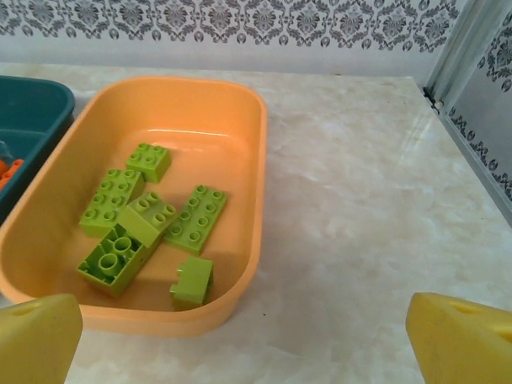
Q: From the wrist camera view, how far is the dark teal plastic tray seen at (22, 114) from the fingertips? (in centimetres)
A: approx. 35.9 cm
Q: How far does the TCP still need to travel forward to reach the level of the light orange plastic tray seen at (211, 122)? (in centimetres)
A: approx. 28.9 cm
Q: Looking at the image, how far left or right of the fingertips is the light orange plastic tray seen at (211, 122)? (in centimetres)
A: 3.3 cm left
